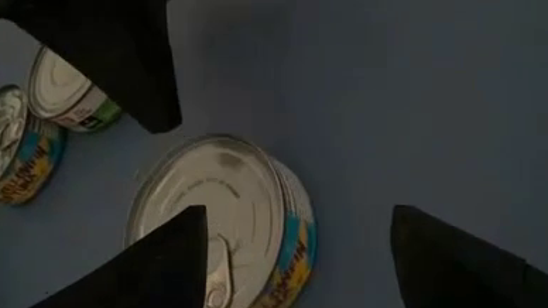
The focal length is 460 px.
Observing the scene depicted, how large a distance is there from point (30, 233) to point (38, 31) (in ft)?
0.605

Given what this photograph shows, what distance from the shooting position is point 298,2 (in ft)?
0.827

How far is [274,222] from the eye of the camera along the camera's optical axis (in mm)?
179

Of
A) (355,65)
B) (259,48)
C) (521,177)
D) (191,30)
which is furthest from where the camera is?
(191,30)

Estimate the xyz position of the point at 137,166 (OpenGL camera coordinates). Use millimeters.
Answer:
(-83, -7, -276)

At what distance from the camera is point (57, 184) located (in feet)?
1.018

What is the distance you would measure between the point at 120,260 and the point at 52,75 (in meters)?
0.267

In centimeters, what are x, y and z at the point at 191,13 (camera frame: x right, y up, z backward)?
(-5.4, 9.2, -29.6)

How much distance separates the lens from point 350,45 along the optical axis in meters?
0.226

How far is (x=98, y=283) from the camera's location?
2.61 inches

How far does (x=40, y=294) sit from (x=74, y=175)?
0.078m

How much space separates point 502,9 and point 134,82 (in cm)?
15.5

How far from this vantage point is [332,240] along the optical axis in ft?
0.654

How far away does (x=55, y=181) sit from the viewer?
1.025ft

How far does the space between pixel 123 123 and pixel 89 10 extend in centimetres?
13.5

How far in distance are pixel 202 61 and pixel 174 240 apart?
20.7 centimetres

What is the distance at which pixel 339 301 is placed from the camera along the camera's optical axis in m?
0.189

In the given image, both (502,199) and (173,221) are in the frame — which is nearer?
(173,221)

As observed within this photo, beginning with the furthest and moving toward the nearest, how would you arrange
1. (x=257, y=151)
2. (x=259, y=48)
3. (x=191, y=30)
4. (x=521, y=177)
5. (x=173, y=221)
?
(x=191, y=30) > (x=259, y=48) > (x=257, y=151) > (x=521, y=177) > (x=173, y=221)

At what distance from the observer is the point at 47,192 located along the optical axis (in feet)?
1.026

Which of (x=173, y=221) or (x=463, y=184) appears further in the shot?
(x=463, y=184)

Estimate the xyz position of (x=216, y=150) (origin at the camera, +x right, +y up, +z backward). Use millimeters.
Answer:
(-26, 2, -204)

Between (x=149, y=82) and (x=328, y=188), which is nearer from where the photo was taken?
(x=149, y=82)
